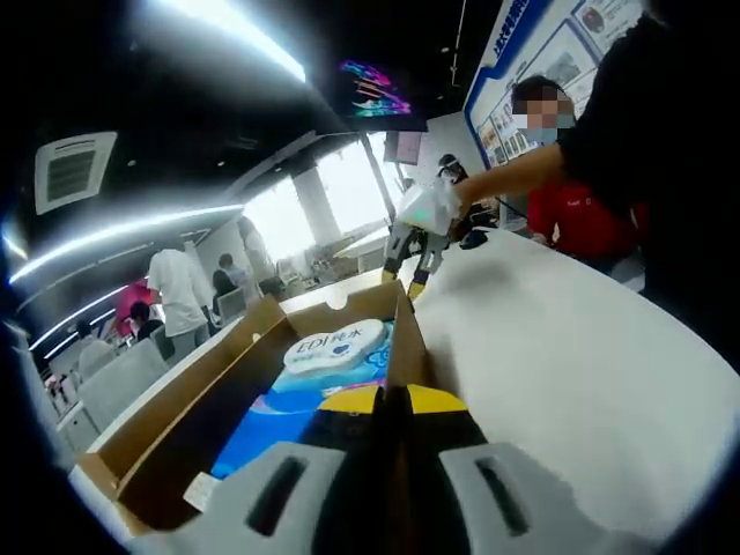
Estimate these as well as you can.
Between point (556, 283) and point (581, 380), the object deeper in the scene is point (556, 283).
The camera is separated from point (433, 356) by 0.3 metres.
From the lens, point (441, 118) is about 3.9 metres away.
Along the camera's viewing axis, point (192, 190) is 2.7 metres out.
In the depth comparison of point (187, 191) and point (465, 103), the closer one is point (187, 191).
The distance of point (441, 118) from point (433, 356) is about 4.9 metres.
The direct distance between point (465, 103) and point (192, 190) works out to 5.1 metres.
